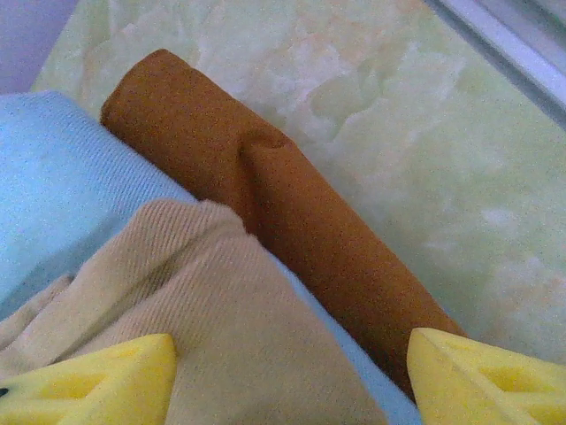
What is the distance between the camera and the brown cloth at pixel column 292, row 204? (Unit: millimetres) Looking through the camera, the brown cloth at pixel column 292, row 204 is about 147 mm away.
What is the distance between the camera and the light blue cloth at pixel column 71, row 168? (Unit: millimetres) Looking through the camera, the light blue cloth at pixel column 71, row 168 is about 119 mm away.
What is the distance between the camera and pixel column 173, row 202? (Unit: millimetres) Looking through the camera, pixel column 173, row 202 is about 103 mm away.
